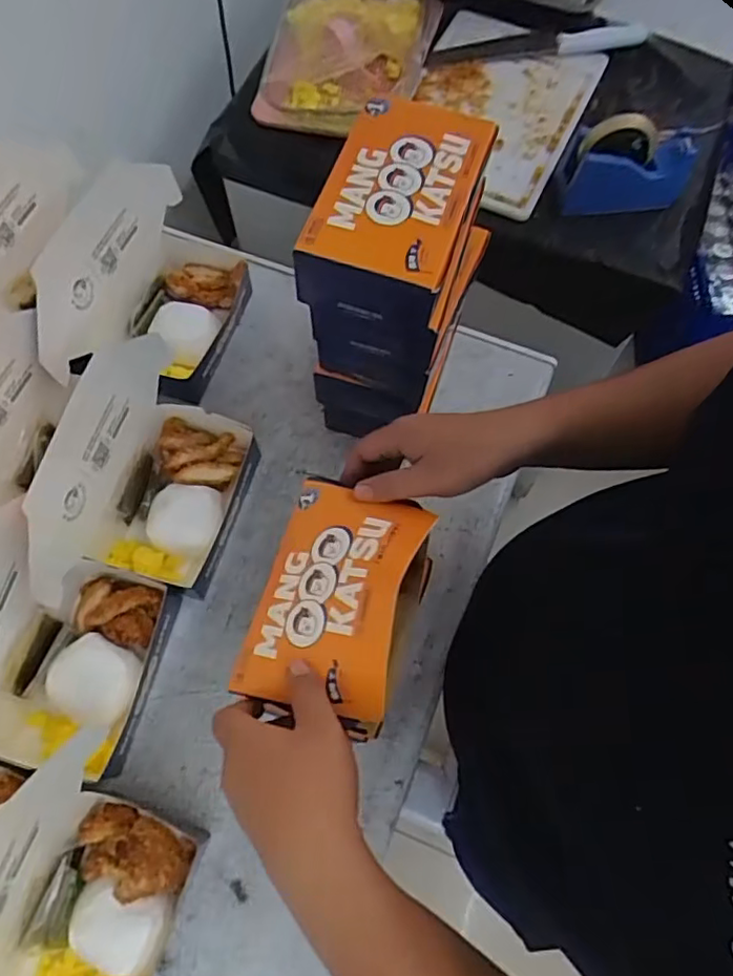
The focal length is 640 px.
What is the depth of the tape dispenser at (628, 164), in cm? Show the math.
Edges: (563, 165), (694, 164)
Real span ≈ 16.9 cm
Apparent span = √((694 - 563)² + (165 - 164)²) = 131 px
Distance from the camera = focal length · real span / apparent span = 640 · 16.9 / 131 = 82.6 cm
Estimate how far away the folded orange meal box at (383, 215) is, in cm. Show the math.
Edges: (426, 103), (359, 304)
Real span ≈ 17.1 cm
Apparent span = √((426 - 359)² + (304 - 103)²) = 212 px
Distance from the camera = focal length · real span / apparent span = 640 · 17.1 / 212 = 51.6 cm
